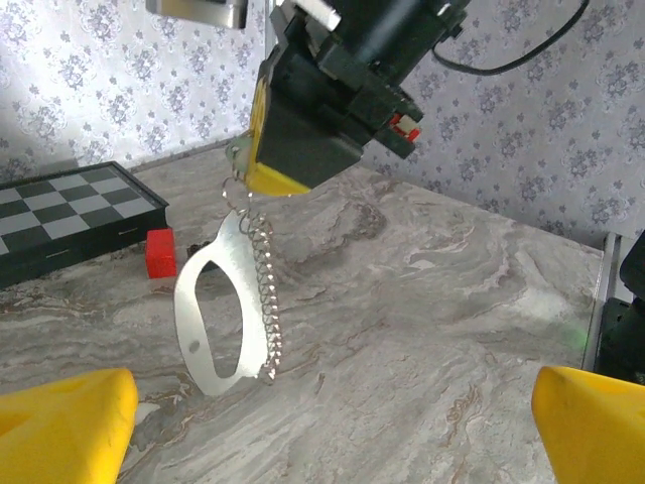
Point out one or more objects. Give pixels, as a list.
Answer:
- keyring [224, 247]

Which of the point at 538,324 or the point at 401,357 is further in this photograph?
the point at 538,324

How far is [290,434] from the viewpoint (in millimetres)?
314

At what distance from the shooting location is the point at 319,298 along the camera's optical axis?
45.2 centimetres

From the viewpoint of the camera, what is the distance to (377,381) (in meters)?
0.364

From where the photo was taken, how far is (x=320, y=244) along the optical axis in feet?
1.791

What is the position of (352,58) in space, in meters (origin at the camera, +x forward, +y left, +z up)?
(0.155, -0.010, 0.072)

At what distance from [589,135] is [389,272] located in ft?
1.347

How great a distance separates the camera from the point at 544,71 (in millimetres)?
622

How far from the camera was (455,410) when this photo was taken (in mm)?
344

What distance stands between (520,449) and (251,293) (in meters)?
0.255

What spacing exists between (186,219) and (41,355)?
0.261m

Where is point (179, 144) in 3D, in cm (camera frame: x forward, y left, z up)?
(78.4, 29.3, 19.5)

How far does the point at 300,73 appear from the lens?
181 mm

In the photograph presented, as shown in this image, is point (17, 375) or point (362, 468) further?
point (17, 375)

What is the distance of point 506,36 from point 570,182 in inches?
10.30

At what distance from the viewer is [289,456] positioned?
11.78 inches

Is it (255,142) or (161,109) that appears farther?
(161,109)
